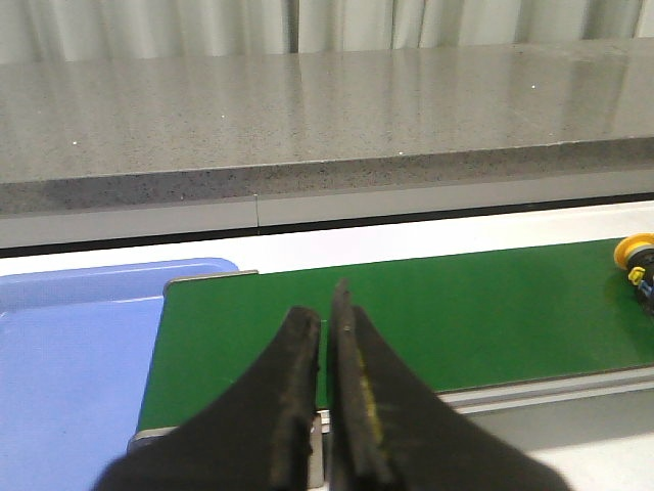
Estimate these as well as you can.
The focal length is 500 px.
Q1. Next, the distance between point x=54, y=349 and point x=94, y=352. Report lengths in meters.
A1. 0.037 meters.

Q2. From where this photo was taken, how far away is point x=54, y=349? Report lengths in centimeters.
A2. 45.2 centimeters.

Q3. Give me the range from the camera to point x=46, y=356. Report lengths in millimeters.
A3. 445 millimeters.

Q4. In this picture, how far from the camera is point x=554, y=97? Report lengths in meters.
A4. 0.776 meters.

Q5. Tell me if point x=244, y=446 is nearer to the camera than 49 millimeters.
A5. No.

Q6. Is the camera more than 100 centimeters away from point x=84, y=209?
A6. No.

